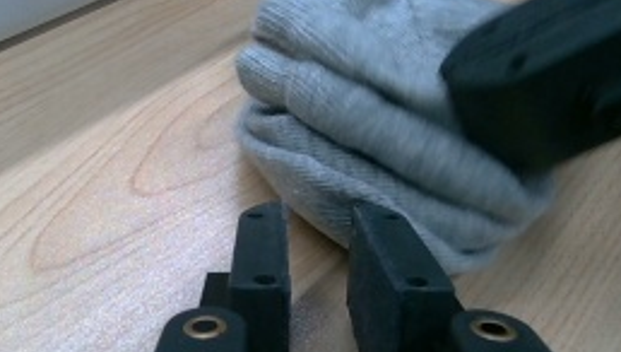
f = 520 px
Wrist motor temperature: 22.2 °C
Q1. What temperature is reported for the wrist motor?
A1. 22.2 °C

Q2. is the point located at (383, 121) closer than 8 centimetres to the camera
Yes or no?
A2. No.

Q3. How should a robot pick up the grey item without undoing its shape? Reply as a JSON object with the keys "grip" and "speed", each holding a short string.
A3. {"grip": "pinch all the layers together, gently but firmly", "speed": "slow"}

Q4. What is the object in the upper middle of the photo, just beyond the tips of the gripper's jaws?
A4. A bundle of grey fabric

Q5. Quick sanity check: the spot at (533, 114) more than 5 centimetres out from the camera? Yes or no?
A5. Yes.

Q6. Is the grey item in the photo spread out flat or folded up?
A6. Folded up

